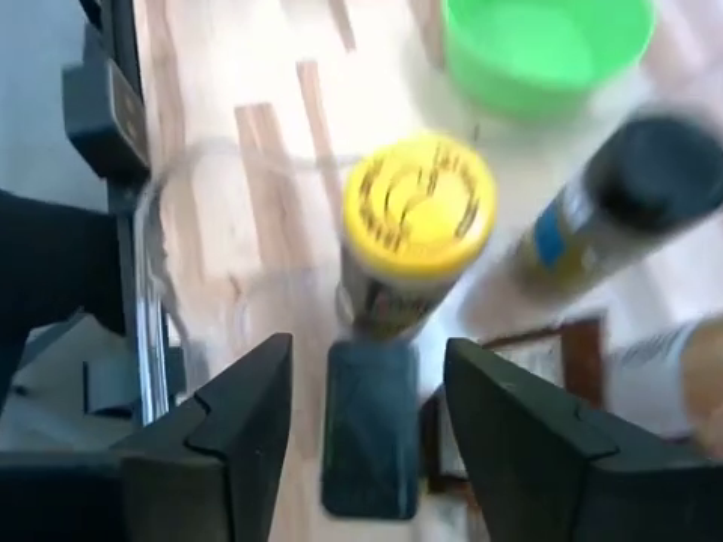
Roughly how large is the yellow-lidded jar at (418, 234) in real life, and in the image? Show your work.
True span ≈ 7.2 cm
Edges: (416, 324), (422, 134)
Apparent span = √((422 - 416)² + (324 - 134)²) = 190 px
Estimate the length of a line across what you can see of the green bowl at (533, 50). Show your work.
True span ≈ 10.2 cm
Edges: (446, 59), (637, 59)
Apparent span = 637 - 446 = 191 px
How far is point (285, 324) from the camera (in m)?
0.257
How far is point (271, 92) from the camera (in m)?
0.307
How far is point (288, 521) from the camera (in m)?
0.225
